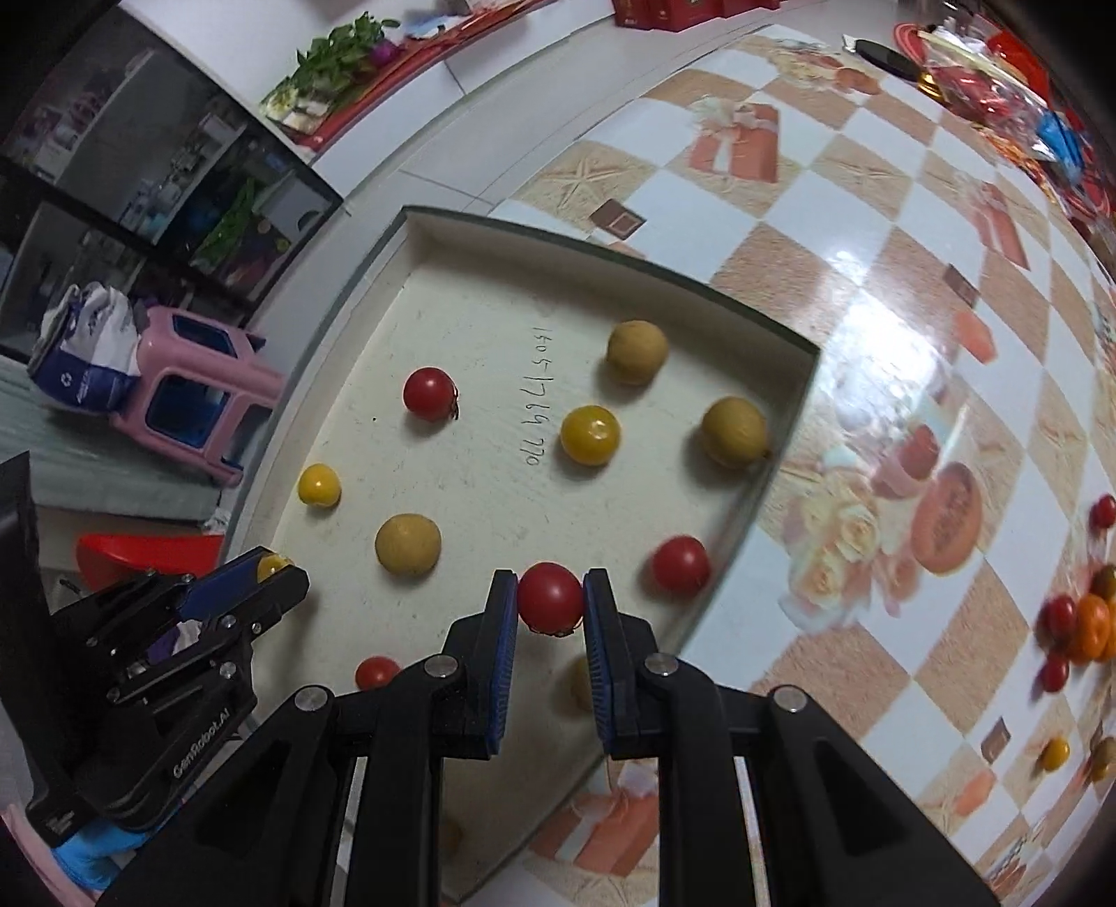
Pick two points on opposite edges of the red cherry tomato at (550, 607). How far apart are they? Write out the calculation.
Actual size ≈ 2.1 cm
Endpoints: (547, 636), (555, 562)
Size in the image = √((555 - 547)² + (636 - 562)²) = 74 px
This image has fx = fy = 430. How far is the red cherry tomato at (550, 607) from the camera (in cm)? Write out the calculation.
Depth = focal length × actual size / size in the image = 430 × 2.1 / 74 = 12.2 cm
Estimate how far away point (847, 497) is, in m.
0.145
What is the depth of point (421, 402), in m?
0.175
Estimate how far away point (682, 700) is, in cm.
6.7
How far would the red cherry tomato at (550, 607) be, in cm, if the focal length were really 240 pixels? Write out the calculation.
Depth = focal length × actual size / size in the image = 240 × 2.1 / 74 = 6.8 cm
